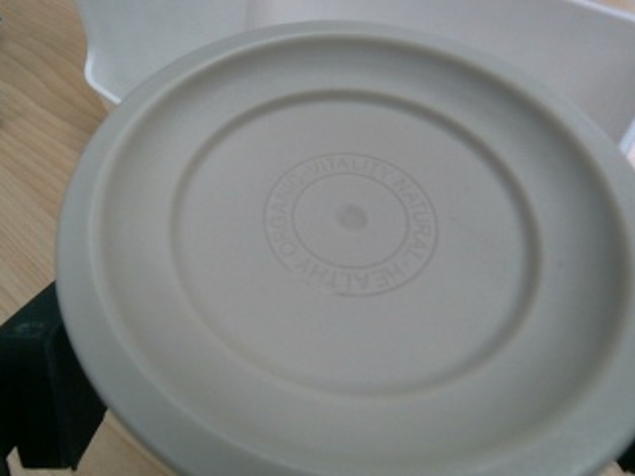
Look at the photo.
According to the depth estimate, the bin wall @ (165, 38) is twenty-five centimetres from the camera.
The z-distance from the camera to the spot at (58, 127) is twenty-six centimetres.
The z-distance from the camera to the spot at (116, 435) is sixteen centimetres.
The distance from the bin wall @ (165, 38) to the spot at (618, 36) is twenty-two centimetres.
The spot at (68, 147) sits twenty-five centimetres from the camera.
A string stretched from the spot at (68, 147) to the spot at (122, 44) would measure seven centimetres.
